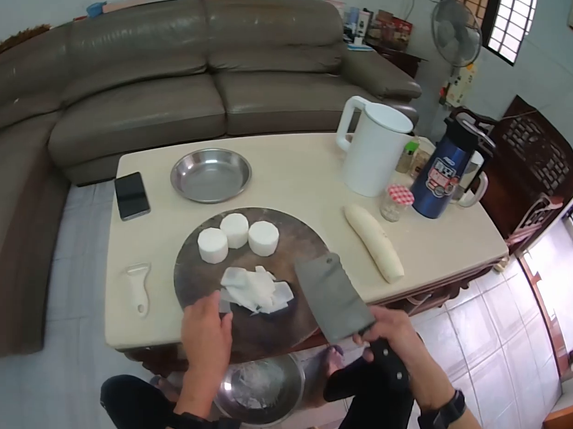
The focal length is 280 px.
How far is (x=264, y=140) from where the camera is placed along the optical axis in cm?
90.4

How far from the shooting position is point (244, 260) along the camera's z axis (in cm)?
53.9

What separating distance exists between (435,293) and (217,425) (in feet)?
3.080

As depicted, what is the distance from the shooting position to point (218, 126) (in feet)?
4.122

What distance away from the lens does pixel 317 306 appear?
43.3 cm

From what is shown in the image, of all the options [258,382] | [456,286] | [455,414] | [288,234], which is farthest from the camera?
[456,286]

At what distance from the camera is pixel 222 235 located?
20.47 inches

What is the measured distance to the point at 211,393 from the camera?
32.1 cm

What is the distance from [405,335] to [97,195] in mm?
1526

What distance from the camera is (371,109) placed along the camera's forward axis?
2.190ft

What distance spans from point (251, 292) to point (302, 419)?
584 millimetres

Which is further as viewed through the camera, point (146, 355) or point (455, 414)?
point (146, 355)

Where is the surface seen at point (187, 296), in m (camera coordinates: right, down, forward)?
(-0.173, 0.144, 0.463)

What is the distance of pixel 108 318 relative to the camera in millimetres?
446

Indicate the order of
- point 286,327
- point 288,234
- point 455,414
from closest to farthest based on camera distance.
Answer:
1. point 455,414
2. point 286,327
3. point 288,234

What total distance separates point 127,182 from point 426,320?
1.286m

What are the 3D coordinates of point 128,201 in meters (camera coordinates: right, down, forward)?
(-0.392, -0.041, 0.636)

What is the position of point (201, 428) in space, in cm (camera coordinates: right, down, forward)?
(-10.1, 27.6, 27.8)

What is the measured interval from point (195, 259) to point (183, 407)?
29.1 centimetres

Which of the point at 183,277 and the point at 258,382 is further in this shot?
the point at 258,382

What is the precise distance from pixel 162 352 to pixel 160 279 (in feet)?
0.993

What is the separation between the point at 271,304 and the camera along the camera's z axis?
0.478m

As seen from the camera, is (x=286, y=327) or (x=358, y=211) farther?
(x=358, y=211)
